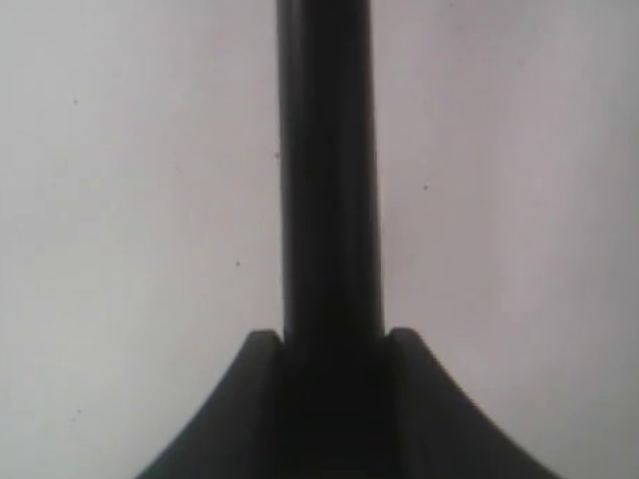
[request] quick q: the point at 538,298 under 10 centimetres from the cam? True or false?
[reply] False
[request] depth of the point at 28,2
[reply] 14.7 centimetres
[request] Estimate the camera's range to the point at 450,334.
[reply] 14.3 centimetres
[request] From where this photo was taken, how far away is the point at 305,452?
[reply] 10.8 centimetres
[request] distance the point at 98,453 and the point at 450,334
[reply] 9.0 centimetres
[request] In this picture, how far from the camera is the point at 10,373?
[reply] 16.8 centimetres
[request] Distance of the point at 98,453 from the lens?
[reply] 16.7 centimetres
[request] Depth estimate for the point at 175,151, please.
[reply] 14.7 centimetres
